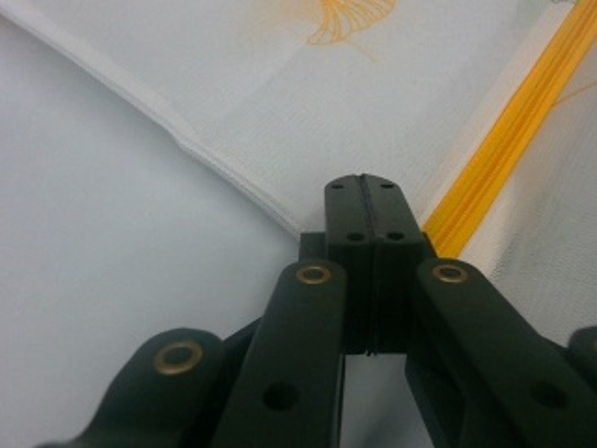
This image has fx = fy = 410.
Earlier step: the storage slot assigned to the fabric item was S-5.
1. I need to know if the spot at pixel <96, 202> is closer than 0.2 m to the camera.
Yep.
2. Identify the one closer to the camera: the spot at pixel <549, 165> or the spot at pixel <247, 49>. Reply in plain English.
Looking at the spot at pixel <549, 165> and the spot at pixel <247, 49>, the camera sits closer to the spot at pixel <549, 165>.
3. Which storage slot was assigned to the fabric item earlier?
The fabric item was assigned to storage slot S-5.
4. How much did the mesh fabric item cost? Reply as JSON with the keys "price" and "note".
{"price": null, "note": "The price can't be told from the photo."}
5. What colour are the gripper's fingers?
Black or very dark
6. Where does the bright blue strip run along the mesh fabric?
The bright strip on the mesh fabric is yellow-orange, not blue, and it runs from the upper right down toward the gripper.
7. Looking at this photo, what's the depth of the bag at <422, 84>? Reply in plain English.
The range from the camera to the bag at <422, 84> is 0.135 m.
